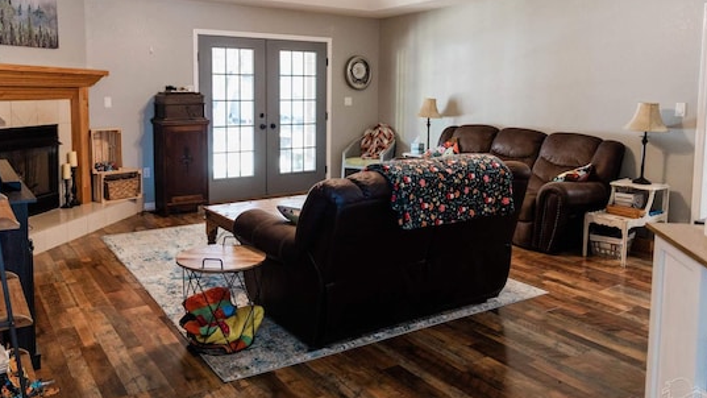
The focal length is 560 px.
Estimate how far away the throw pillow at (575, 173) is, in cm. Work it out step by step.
Endpoints: (552, 180), (593, 167)
Real span ~ 38.0 cm
Span in pixels = sqrt((593 - 552)**2 + (180 - 167)**2) = 43 px
Distance from the camera = focal length * real span / span in pixels = 560 * 38.0 / 43 = 494.9 cm
